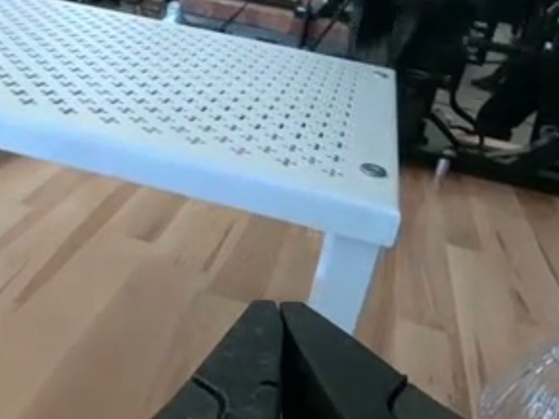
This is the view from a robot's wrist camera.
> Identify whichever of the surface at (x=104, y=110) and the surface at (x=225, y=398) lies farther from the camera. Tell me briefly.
The surface at (x=104, y=110), I'd say.
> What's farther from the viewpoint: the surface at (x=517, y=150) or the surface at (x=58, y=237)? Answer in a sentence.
The surface at (x=517, y=150) is deeper.
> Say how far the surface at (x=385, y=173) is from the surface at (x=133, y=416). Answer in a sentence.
That's roughly 17.3 cm.
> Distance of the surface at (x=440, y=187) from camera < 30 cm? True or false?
False.
